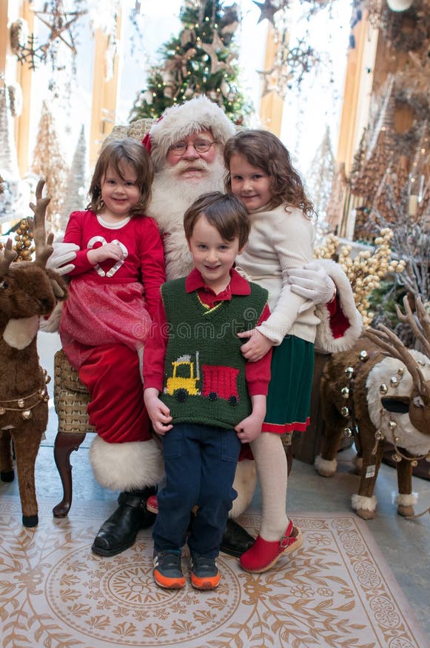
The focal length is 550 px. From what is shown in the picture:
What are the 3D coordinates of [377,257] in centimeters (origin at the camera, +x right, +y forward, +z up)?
(84, 285, 34)

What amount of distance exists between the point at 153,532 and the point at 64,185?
18.6 ft

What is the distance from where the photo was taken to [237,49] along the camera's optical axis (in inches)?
170

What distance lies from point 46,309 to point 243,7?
4.21 meters

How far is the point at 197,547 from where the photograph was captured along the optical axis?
1819mm

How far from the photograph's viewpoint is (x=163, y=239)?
7.37 feet

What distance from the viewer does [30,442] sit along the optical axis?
2.01 meters

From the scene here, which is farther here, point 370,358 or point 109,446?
point 370,358

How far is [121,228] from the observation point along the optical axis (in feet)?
6.94

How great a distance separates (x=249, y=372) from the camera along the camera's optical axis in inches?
71.4

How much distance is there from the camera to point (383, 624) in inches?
66.2

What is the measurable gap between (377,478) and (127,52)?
6.55 m

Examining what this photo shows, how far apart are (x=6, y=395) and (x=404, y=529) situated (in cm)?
167

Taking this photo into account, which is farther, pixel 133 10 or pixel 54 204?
pixel 54 204

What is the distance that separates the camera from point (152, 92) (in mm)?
4301

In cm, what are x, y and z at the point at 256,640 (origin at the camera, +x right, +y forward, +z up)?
(12, 157, -90)

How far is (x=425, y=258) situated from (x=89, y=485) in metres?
2.80

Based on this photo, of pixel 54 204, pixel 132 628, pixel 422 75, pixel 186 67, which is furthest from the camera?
pixel 54 204

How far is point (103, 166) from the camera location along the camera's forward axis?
2075 millimetres

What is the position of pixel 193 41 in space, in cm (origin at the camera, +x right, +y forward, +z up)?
(-16, 411, 211)

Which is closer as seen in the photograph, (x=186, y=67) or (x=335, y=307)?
(x=335, y=307)

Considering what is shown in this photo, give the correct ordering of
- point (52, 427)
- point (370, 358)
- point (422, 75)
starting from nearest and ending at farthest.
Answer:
point (370, 358) → point (52, 427) → point (422, 75)

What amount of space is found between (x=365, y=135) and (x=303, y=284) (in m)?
4.65
